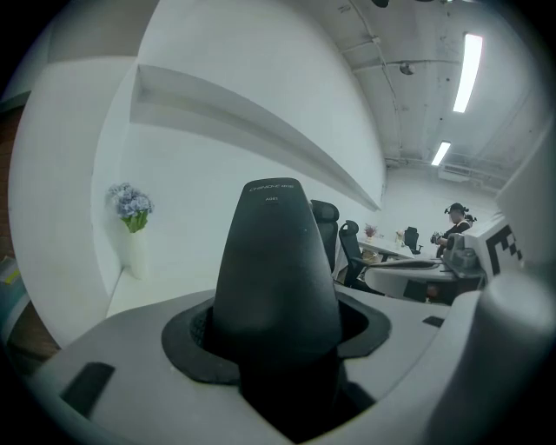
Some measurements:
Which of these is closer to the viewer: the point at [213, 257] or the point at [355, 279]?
The closer one is the point at [213, 257].
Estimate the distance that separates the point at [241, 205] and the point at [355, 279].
1.461 m or so.
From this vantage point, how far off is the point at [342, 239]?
It's roughly 1.243 m from the lens.
